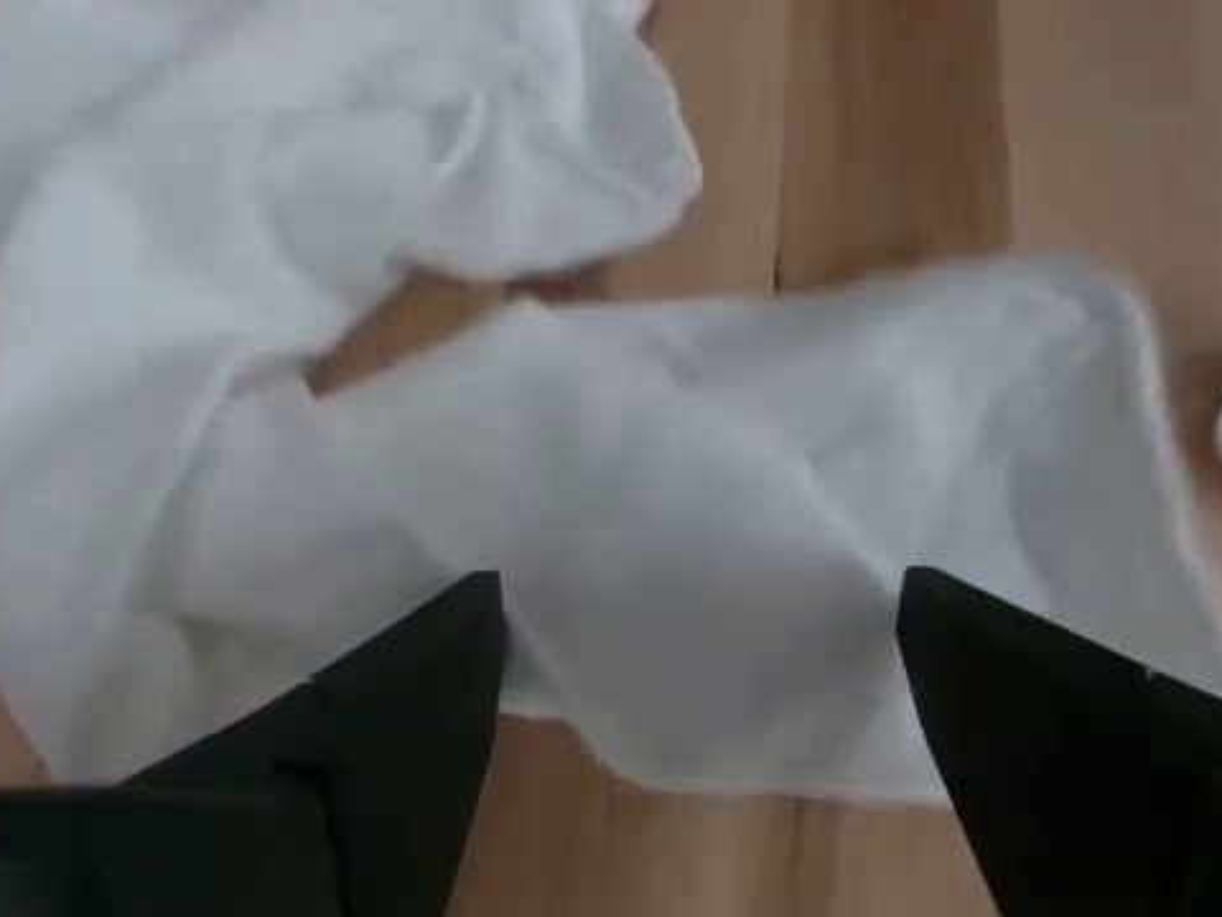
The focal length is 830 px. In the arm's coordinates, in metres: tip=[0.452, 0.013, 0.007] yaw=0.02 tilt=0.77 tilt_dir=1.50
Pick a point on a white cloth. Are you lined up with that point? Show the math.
White cloth: at (673, 510)
Going straight down, the gripper lands at: (710, 610)
Error right in the image ≈ -0.006 m
Error up in the image ≈ 0.013 m
Image right, in the arm's axes = (cos(yaw), sin(yaw)) = (cos(0.02), sin(0.02)) = (1.000, 0.020)
Image up, in the arm's axes = (-sin(yaw), cos(yaw)) = (-0.020, 1.000)
Move = error right × image right + error up × image up = -0.006 × (1.000, 0.020) + 0.013 × (-0.020, 1.000) = (-0.006, 0.013) m
Goal = tip + move = (0.452, 0.013) + (-0.006, 0.013) = (0.446, 0.026) m
Distance to move = √((-0.006)² + 0.013²) = 0.014 m
Lined up (within 0.02 m)? 0.014 < 0.02, so yes
